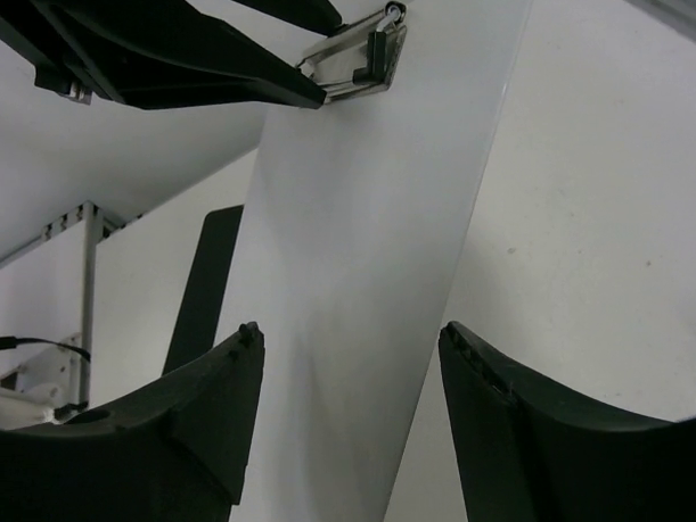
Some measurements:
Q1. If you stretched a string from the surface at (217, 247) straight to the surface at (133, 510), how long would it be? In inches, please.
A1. 18.5 in.

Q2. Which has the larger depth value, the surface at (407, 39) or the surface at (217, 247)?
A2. The surface at (217, 247).

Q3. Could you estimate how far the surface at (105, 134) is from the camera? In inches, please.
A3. 24.6 in.

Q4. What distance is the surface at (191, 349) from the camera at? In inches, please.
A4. 17.9 in.

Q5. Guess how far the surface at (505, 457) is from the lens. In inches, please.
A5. 3.4 in.

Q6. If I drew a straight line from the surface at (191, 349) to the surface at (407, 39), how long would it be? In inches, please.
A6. 15.2 in.

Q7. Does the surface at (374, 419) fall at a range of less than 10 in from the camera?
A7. Yes.

